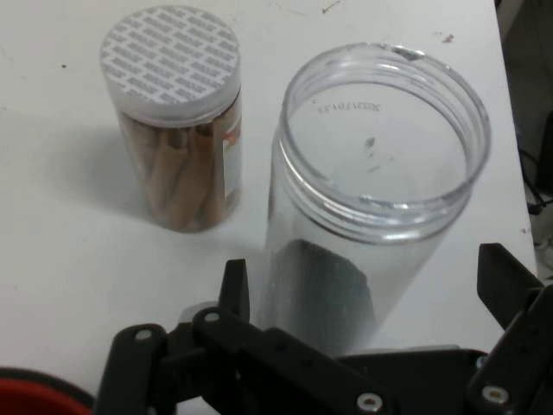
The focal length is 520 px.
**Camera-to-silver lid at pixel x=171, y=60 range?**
Roughly 239 mm.

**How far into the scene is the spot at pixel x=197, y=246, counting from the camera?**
Roughly 322 mm.

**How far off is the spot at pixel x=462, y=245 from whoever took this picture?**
Roughly 333 mm.

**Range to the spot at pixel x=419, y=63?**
Roughly 165 mm.

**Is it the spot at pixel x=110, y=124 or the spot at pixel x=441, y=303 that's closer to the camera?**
The spot at pixel x=441, y=303.

